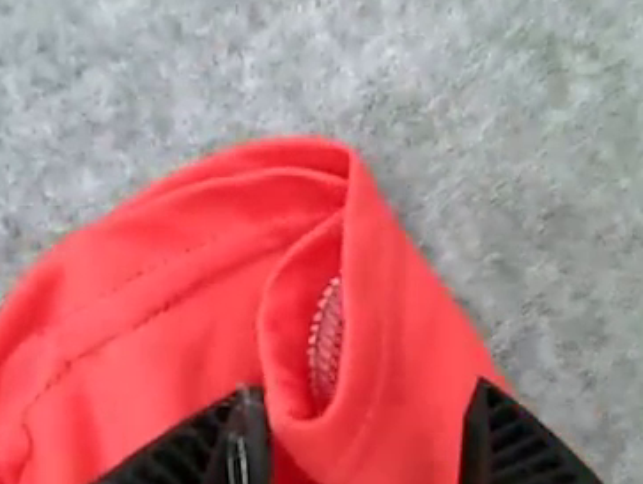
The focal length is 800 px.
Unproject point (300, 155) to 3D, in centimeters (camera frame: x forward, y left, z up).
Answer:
(13.7, 0.4, 1.5)

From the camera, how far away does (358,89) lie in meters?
0.149

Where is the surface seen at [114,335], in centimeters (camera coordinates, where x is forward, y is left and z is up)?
(13.2, 3.4, -1.6)

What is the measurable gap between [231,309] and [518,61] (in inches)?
2.87

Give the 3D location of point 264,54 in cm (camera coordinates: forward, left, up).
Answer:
(14.4, 1.0, 3.3)

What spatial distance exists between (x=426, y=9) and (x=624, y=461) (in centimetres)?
10.1

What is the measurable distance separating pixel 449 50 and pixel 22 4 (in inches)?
2.98

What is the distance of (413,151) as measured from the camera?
15.3cm

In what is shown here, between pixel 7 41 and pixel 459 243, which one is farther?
pixel 459 243

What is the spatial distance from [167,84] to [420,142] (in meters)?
0.048

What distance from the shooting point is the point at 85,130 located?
13.7 cm

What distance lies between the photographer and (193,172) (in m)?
0.137

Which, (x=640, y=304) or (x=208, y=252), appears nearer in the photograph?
(x=208, y=252)

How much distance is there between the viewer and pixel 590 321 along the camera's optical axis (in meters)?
0.165

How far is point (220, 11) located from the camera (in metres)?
0.142

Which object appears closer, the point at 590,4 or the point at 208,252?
the point at 208,252

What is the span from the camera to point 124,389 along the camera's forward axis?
132 mm

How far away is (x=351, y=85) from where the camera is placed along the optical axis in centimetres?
14.8

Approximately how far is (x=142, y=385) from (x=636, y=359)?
102 millimetres

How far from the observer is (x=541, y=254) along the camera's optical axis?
16.1 centimetres

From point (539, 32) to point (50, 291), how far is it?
0.335ft
